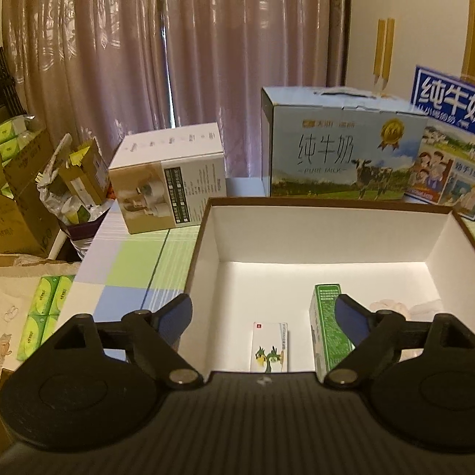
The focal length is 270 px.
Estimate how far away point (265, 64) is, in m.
1.124
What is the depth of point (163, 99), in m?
1.150
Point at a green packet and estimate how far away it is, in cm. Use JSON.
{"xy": [40, 306], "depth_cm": 50.9}
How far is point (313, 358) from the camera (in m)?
0.295
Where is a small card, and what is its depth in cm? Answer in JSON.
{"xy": [270, 337], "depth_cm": 29.1}
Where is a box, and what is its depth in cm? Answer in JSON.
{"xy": [164, 174], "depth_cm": 38.4}
